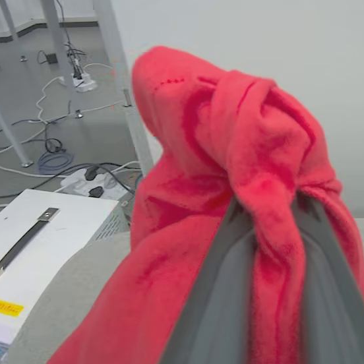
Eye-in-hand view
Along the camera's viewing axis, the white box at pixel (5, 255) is 71.8cm out.
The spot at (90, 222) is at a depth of 76.2cm.
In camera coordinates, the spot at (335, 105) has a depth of 49.0cm.
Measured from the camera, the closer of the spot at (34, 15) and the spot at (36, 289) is the spot at (36, 289).
